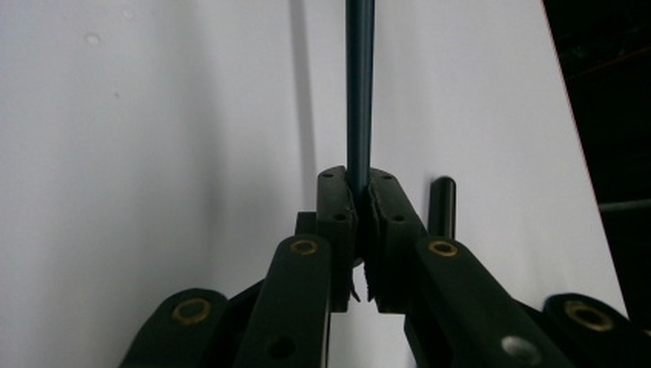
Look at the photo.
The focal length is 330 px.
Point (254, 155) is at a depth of 11.9cm.
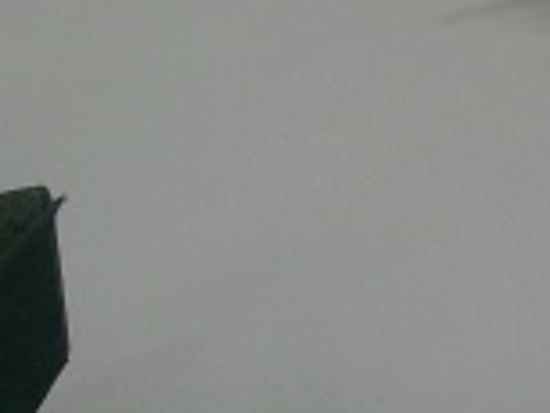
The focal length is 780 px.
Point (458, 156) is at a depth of 24.8cm.
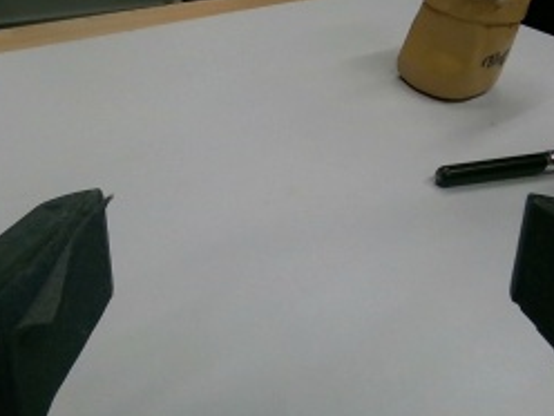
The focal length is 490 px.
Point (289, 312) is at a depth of 20.3cm.
